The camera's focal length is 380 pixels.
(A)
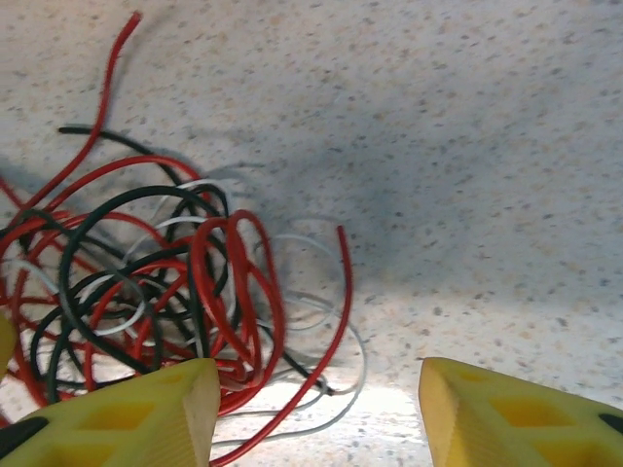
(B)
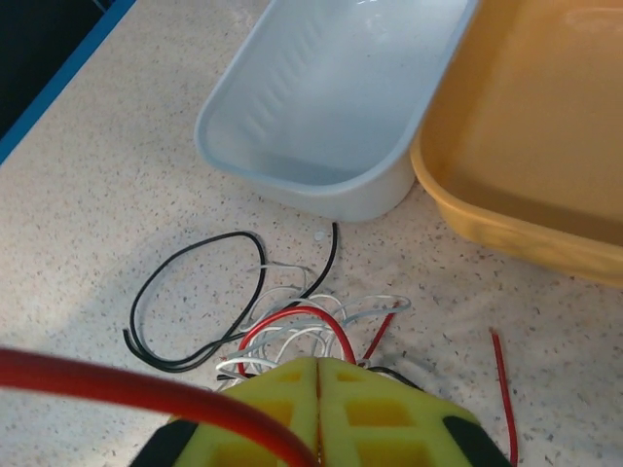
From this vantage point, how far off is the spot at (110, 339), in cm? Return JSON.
{"result_cm": 30.4}

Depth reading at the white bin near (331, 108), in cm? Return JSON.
{"result_cm": 31.9}

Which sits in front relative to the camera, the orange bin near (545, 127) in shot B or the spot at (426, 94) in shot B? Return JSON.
{"result": "spot at (426, 94) in shot B"}

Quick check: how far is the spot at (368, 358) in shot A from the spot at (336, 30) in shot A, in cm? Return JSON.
{"result_cm": 14.1}

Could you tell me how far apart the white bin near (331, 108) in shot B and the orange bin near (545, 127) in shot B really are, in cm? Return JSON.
{"result_cm": 15.9}

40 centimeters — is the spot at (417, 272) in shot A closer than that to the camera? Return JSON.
{"result": true}

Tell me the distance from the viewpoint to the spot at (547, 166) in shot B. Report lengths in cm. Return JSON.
{"result_cm": 23.7}

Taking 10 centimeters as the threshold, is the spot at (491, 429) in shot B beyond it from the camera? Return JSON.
{"result": true}

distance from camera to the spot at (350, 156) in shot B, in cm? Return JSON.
{"result_cm": 29.2}

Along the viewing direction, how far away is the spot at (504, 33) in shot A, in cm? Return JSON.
{"result_cm": 15.4}

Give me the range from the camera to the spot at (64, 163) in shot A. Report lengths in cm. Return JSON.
{"result_cm": 17.7}

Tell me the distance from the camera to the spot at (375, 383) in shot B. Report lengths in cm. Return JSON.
{"result_cm": 7.6}

